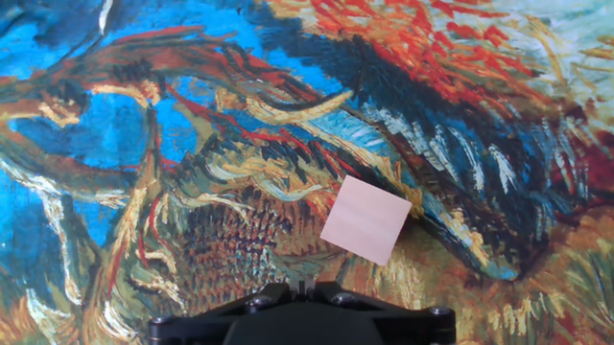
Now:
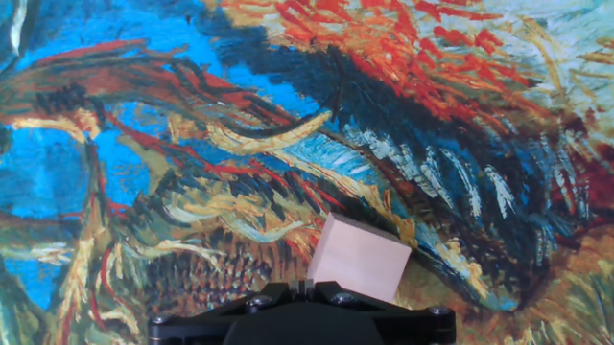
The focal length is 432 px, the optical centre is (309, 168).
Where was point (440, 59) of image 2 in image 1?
[452, 50]
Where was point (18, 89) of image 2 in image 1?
[100, 62]
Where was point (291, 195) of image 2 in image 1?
[313, 162]
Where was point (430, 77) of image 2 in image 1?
[442, 64]
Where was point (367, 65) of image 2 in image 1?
[387, 53]
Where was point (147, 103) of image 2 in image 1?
[200, 77]
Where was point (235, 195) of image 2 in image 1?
[265, 159]
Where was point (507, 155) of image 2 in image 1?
[509, 137]
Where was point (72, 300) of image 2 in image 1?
[123, 239]
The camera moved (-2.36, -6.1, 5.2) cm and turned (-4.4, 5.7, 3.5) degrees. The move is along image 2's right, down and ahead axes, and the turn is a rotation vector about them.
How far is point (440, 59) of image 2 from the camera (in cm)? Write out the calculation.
Same point in image 1: (452, 50)
Lens distortion: small
Corrected for the turn = (452, 50) rotated by (4.4, -5.7, -3.5) degrees = (400, 10)
Disparity in y = 10 - 59 = -49 px
Pixels from centre = 10 - 168 = -158 px
Depth = (focal length · move down - pixels from centre · move ahead) / disparity = (432 · (-6.1) - (-158) · 5.2) / (-49) = (-2635.2 - (-821.6)) / (-49) = -1813.6 / (-49) = 37.0 cm
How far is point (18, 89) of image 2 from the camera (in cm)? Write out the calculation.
Same point in image 1: (100, 62)
Lens distortion: small
Corrected for the turn = (100, 62) rotated by (4.4, -5.7, -3.5) degrees = (31, 34)
Disparity in y = 34 - 89 = -55 px
Pixels from centre = 34 - 168 = -134 px
Depth = (focal length · move down - pixels from centre · move ahead) / disparity = (432 · (-6.1) - (-134) · 5.2) / (-55) = (-2635.2 - (-696.8)) / (-55) = -1938.4 / (-55) = 35.2 cm
